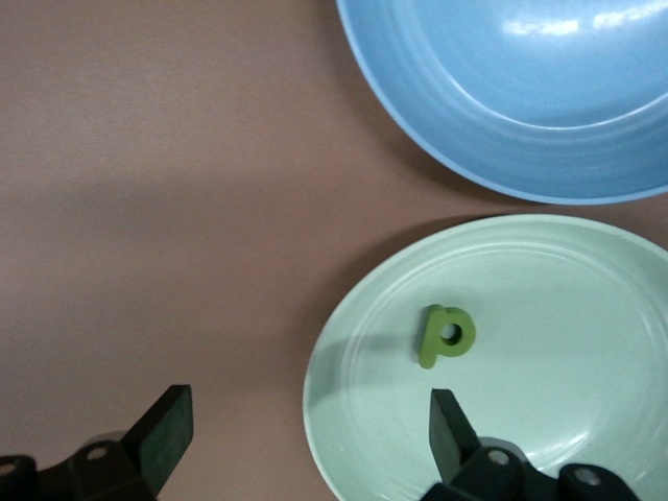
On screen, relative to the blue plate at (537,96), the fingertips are lower.
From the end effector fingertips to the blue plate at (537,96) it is 15.9 centimetres.
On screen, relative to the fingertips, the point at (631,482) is lower.
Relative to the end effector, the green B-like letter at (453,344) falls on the right.
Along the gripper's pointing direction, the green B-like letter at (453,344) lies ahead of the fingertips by 3.6 centimetres.
